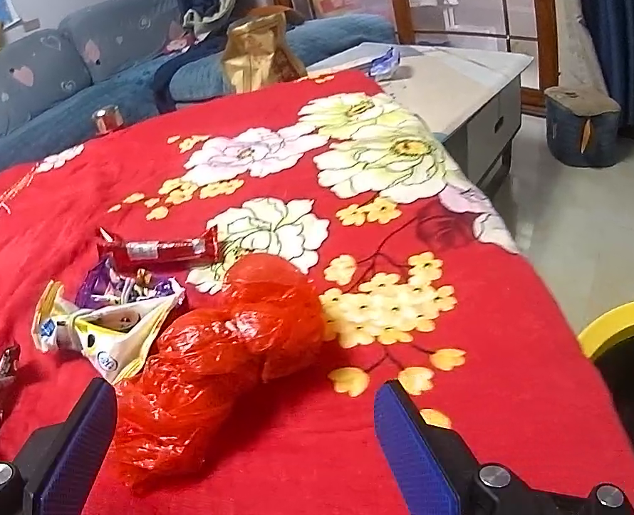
Which is the closer of the two, point (526,332) or point (147,95)? Tell me briefly. Answer: Pretty sure it's point (526,332).
what depth is point (46,276) at
Tell me briefly. Answer: Estimated at 13.2 in.
What's the depth to point (493,508)? Tell me briefly. Answer: Its depth is about 2.7 in.
How far into the scene is point (439,0), counting from the camera? Tell me briefly. Answer: 79.1 in.
Depth reading at point (464,483)? Tell me briefly. Answer: Maybe 3.0 in.
1.7 in: is point (91,420) farther than that from the camera? Answer: Yes.
Measure how far point (493,508) and point (464,483) are from each other. Tell me briefly. Answer: My estimate is 0.3 in.
